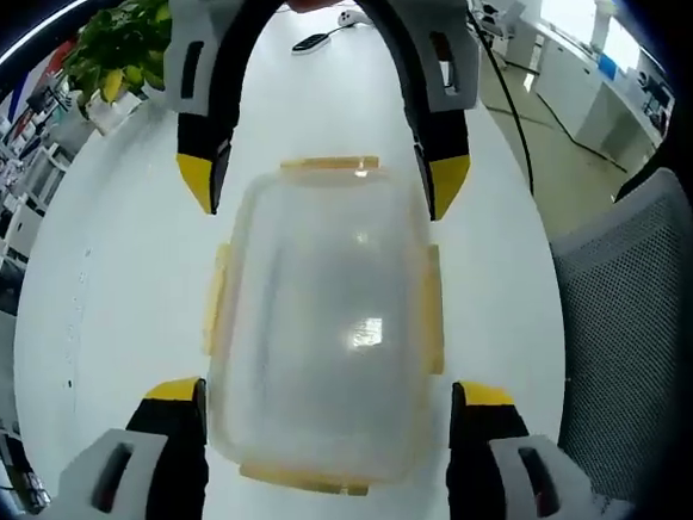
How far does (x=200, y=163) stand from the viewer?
96mm

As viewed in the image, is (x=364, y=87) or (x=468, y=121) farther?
(x=364, y=87)

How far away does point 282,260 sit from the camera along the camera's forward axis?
20.5 cm

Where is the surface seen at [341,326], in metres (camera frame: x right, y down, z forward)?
(-0.003, 0.048, 0.181)

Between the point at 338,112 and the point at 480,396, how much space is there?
0.318m

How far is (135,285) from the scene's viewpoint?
208 millimetres

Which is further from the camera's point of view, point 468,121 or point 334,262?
point 468,121

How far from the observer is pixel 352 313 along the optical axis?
0.184 metres

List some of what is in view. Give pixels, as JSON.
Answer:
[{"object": "grey mesh chair", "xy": [641, 305]}, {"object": "white table", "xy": [98, 268]}, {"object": "clear plastic container", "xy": [325, 319]}, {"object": "potted plant", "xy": [115, 66]}]

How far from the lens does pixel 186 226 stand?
0.230 m

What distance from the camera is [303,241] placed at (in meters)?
0.211

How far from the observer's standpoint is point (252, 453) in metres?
0.150

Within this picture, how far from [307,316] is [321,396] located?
0.061m

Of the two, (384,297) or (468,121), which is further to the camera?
(468,121)

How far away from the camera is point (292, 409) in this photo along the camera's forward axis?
0.158 meters

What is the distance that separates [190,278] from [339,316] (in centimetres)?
14.6

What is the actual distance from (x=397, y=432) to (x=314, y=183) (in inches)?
8.91

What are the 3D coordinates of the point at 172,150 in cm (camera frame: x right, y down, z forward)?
(-26.4, -17.1, 29.3)
